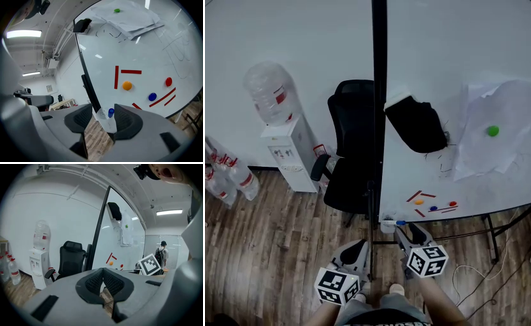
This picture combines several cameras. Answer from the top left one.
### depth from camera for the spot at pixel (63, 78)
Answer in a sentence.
The camera sees the spot at pixel (63, 78) at a depth of 235.6 centimeters.

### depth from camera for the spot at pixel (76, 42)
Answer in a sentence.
The camera sees the spot at pixel (76, 42) at a depth of 22.3 centimeters.

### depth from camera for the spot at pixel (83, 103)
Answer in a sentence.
The camera sees the spot at pixel (83, 103) at a depth of 176.0 centimeters.

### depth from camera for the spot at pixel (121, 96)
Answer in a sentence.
The camera sees the spot at pixel (121, 96) at a depth of 15.8 centimeters.

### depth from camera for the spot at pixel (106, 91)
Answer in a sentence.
The camera sees the spot at pixel (106, 91) at a depth of 18.3 centimeters.

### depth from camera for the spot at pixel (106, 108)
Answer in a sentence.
The camera sees the spot at pixel (106, 108) at a depth of 19.5 centimeters.

